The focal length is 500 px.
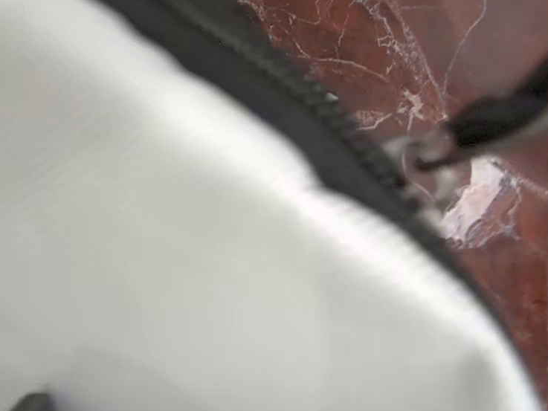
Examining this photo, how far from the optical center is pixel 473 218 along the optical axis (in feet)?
0.951

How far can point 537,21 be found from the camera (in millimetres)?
335

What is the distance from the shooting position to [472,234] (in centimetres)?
28.7

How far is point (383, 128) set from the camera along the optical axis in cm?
29.3

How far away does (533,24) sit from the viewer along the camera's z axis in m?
0.334

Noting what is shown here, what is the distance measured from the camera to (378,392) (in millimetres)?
88
